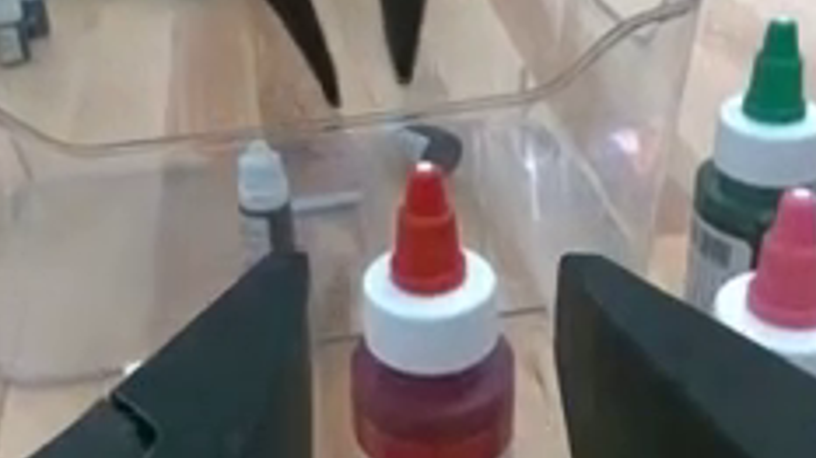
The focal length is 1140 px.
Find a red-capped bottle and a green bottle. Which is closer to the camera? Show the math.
Red-capped bottle: pixel (436, 368), depth ≈ 22.2 cm
Green bottle: pixel (768, 145), depth ≈ 28.3 cm
Comparison: 22.2 < 28.3
Closer: red-capped bottle
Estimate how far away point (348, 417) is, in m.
0.34
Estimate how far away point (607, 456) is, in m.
0.09
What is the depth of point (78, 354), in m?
0.36
